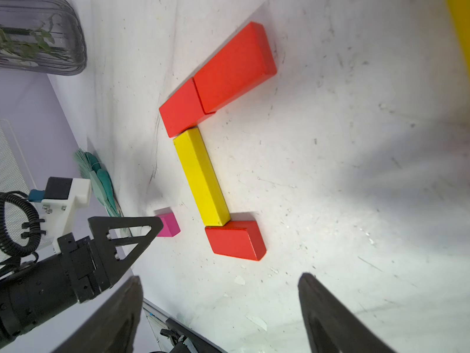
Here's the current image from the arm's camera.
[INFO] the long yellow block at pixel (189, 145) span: 9 cm
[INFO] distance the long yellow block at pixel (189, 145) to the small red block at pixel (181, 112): 3 cm
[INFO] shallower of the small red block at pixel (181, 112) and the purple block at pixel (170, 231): the small red block
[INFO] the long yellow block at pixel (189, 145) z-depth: 18 cm
